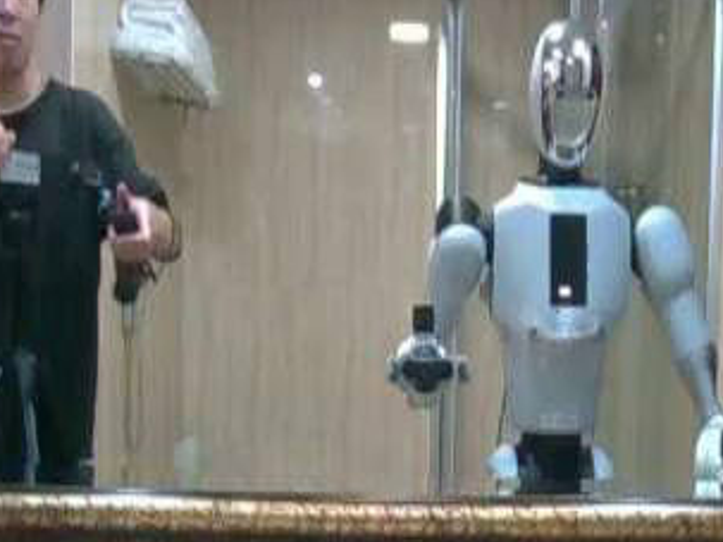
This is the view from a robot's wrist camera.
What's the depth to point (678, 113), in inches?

100.5 inches from the camera.

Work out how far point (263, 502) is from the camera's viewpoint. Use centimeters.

Somewhere near 71.5 centimeters.

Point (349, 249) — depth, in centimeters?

Estimated at 277.0 centimeters.

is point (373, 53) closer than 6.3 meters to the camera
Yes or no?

yes

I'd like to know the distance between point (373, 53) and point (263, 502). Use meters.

approx 2.259 meters

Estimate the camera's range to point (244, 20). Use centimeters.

288.0 centimeters, roughly.

